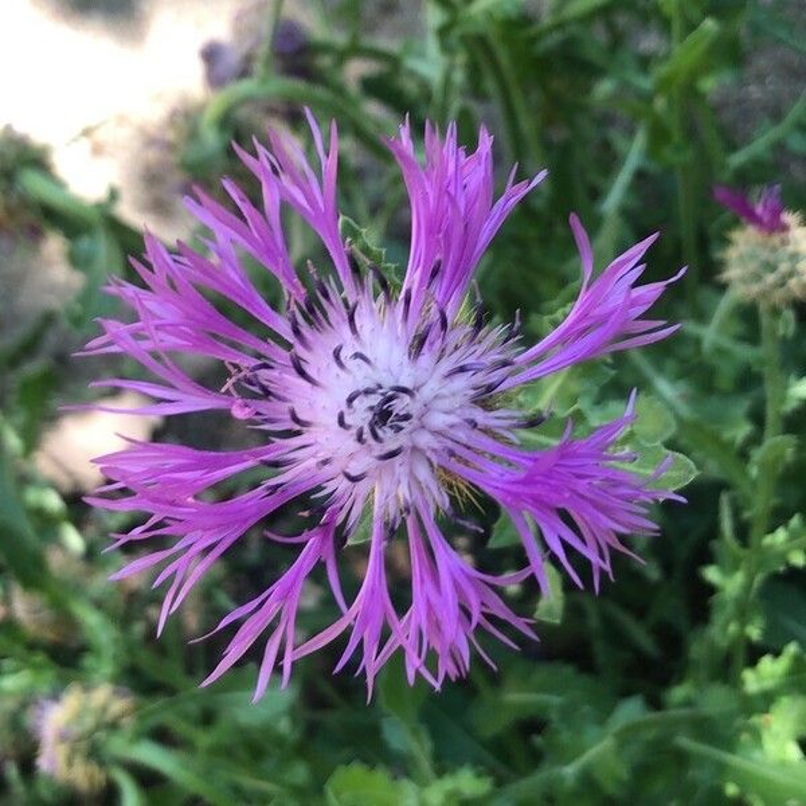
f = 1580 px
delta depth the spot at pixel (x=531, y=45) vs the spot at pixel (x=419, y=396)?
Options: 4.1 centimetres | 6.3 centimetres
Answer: 6.3 centimetres
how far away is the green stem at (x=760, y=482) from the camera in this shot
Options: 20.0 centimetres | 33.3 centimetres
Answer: 20.0 centimetres
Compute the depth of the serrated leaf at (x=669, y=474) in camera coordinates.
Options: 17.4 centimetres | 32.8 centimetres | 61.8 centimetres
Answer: 17.4 centimetres
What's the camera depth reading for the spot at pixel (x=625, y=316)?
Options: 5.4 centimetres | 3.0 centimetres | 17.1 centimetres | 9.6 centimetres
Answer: 17.1 centimetres
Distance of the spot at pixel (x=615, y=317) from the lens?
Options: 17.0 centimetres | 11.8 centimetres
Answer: 17.0 centimetres
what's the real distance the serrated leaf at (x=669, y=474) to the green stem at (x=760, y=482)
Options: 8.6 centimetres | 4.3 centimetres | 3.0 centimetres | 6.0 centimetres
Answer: 3.0 centimetres
